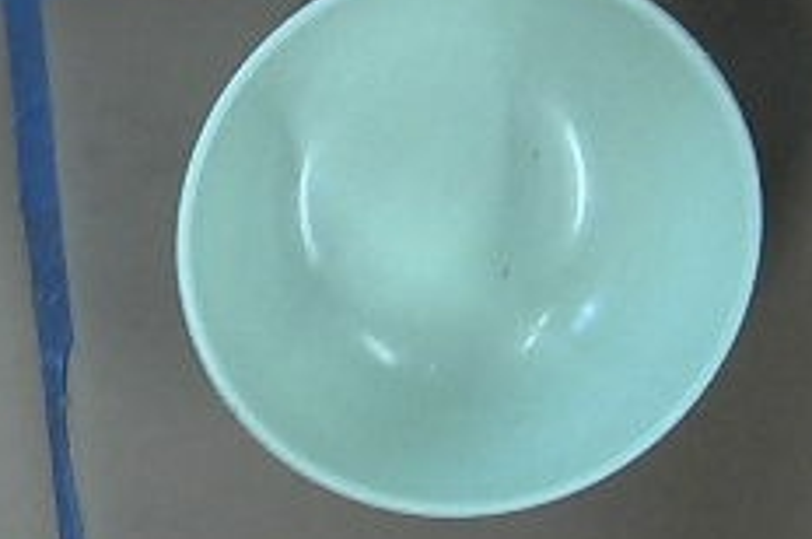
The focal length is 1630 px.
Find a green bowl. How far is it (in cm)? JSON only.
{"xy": [470, 201], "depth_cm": 42.8}
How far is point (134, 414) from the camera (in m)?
0.451
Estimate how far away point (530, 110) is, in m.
0.419
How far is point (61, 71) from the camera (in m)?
0.425
